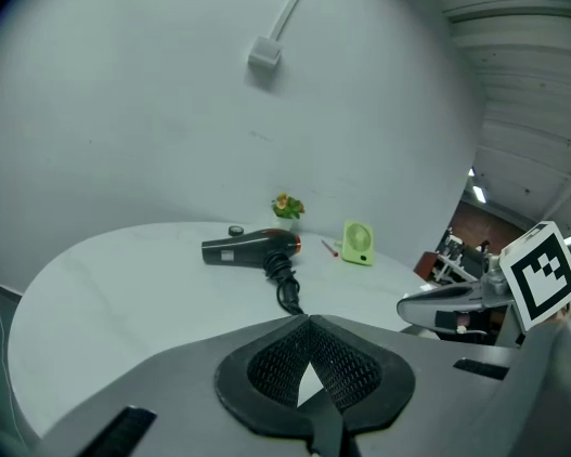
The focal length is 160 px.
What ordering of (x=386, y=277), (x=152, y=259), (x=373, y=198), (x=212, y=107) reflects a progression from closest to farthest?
(x=152, y=259), (x=212, y=107), (x=386, y=277), (x=373, y=198)

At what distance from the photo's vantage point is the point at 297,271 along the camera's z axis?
424 millimetres

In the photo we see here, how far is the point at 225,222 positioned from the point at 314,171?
38.0cm

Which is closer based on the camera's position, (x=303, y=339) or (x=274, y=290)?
(x=303, y=339)

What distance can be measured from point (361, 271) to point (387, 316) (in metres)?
0.20

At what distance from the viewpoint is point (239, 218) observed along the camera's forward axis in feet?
1.95

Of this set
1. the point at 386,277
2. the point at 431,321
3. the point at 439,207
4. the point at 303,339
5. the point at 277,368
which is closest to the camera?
the point at 277,368

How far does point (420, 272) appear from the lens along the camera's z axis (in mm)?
1319

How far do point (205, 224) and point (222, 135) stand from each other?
0.947 feet

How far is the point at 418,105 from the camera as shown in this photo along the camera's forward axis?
0.58 m

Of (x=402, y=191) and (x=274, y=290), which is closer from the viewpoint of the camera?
(x=274, y=290)

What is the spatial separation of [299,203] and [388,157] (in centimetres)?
51.9

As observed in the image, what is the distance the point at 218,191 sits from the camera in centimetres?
53.5

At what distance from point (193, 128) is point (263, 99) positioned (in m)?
0.23

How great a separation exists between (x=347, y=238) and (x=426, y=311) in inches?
17.89

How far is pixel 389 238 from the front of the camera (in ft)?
3.00

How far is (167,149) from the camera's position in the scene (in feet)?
1.43

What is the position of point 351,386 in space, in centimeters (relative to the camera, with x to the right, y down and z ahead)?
(3.1, 7.8, 5.7)

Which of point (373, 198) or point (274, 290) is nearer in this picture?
point (274, 290)

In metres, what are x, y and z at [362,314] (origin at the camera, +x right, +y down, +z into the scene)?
(0.171, 0.195, 0.318)

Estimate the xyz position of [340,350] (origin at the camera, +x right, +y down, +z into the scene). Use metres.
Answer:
(0.027, 0.062, 0.068)

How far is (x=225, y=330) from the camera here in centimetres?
22.5

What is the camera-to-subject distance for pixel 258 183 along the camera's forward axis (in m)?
0.57
